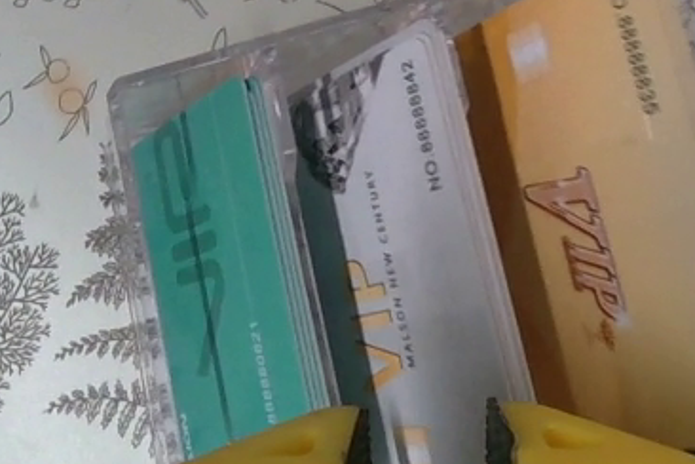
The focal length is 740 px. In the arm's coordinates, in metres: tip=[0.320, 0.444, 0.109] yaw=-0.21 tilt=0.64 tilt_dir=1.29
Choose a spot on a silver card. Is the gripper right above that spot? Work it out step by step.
Silver card: pixel (405, 177)
Going straight down, the gripper lands at: (415, 398)
Error right in the image: about -0.001 m
Error up in the image: about 0.041 m
Image right, in the arm's axes = (cos(yaw), sin(yaw)) = (cos(-0.21), sin(-0.21)) = (0.978, -0.208)
Image up, in the arm's axes = (-sin(yaw), cos(yaw)) = (0.208, 0.978)
Move = error right * image right + error up * image up = -0.001 * (0.978, -0.208) + 0.041 * (0.208, 0.978) = (0.008, 0.040) m
Target = tip + move = (0.320, 0.444) + (0.008, 0.040) = (0.328, 0.484) m
Length of the move = sqrt(0.008^2 + 0.040^2) = 0.041 m
Lined up (within 0.02 m)? 0.041 >= 0.02, so no
